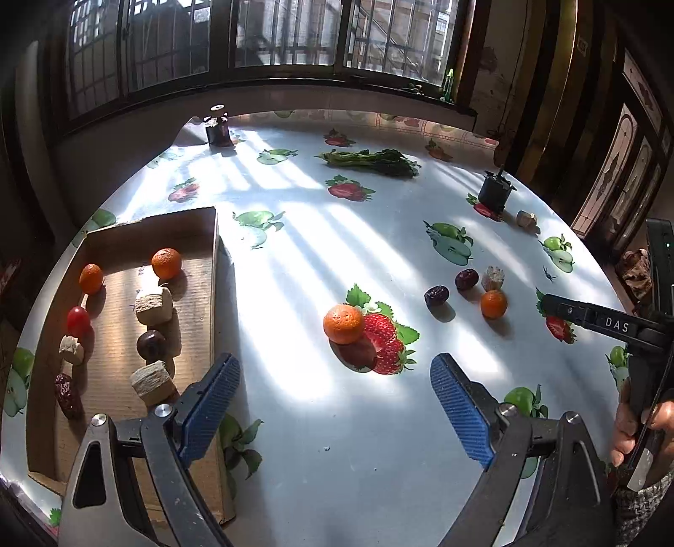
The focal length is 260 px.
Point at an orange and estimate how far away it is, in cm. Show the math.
Location: (342, 323)
Endpoints: (326, 314), (360, 334)
Size in the image = √((360 − 326)² + (334 − 314)²) = 39 px
Physical size ≈ 3.1 cm
Depth = focal length × physical size ÷ size in the image = 260 × 3.1 ÷ 39 = 20.7 cm
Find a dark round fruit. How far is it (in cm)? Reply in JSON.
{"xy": [151, 344], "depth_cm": 16.3}
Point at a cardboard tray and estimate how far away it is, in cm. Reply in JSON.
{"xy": [122, 249], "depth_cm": 24.5}
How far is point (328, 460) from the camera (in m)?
0.15
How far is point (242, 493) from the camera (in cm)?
12.2
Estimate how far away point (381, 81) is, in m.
1.02
